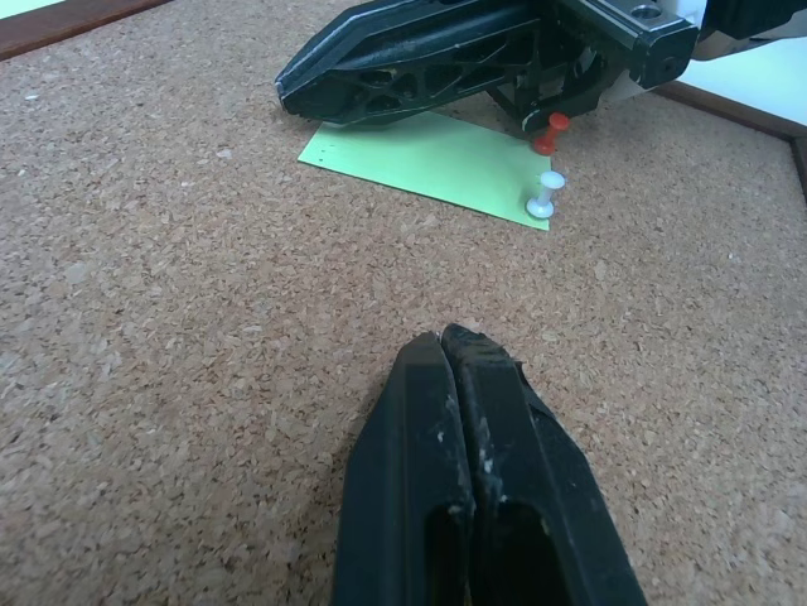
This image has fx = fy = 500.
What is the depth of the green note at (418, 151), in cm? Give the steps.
Real span ≈ 7.5 cm
Edge pixels: (322, 124), (555, 190)
Apparent span = √((555 - 322)² + (190 - 124)²) = 242 px
Distance = focal length × real span / apparent span = 500 × 7.5 / 242 = 15.5 cm
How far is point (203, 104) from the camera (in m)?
0.154
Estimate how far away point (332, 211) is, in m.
0.133
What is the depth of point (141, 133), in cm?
14.0
